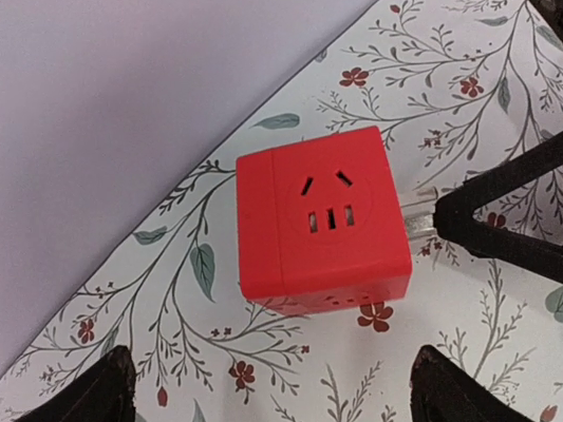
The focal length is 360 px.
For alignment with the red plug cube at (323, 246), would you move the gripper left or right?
Right.
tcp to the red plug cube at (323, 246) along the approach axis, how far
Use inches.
1.4 inches.
